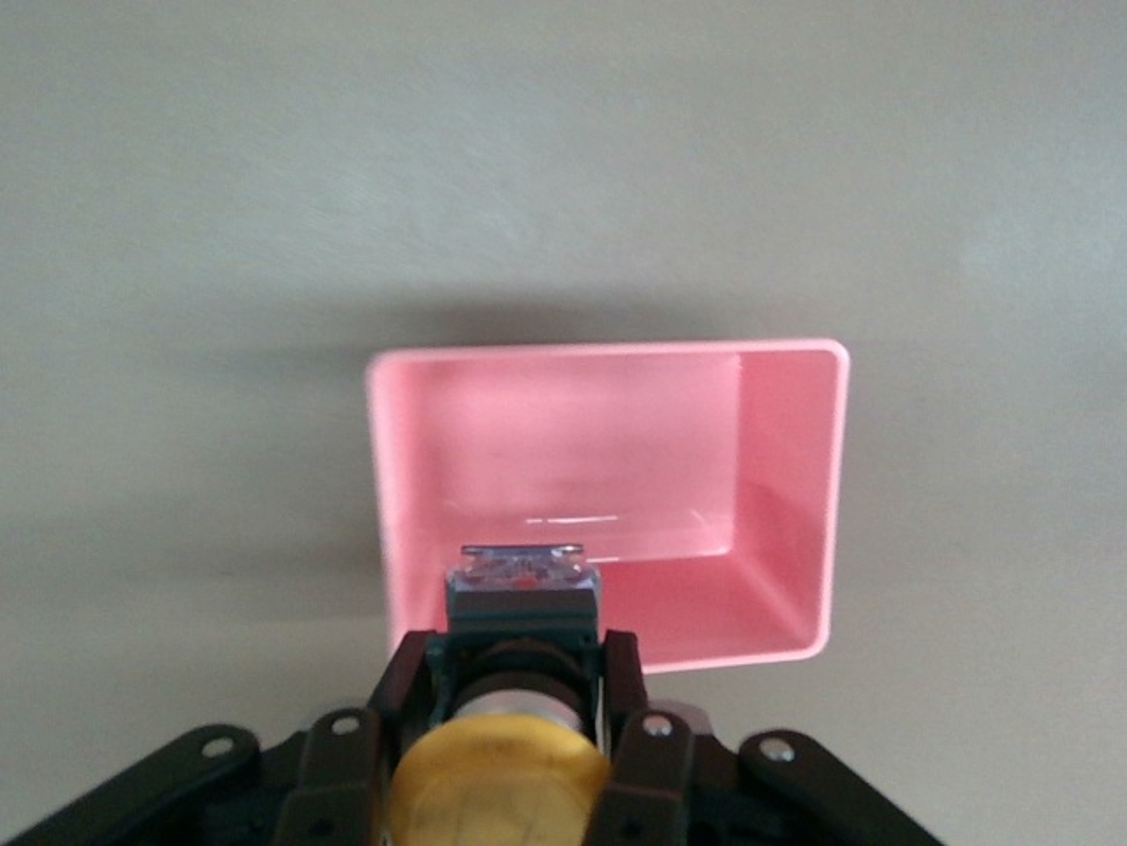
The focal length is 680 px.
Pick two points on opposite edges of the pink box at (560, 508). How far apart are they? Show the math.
Physical span ≈ 14.5 cm
Edges: (381, 512), (836, 503)
Span in pixels = √((836 - 381)² + (512 - 503)²) = 455 px
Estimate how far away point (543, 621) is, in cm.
14.9
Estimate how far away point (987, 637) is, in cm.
32.7
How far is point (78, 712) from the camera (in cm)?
27.5
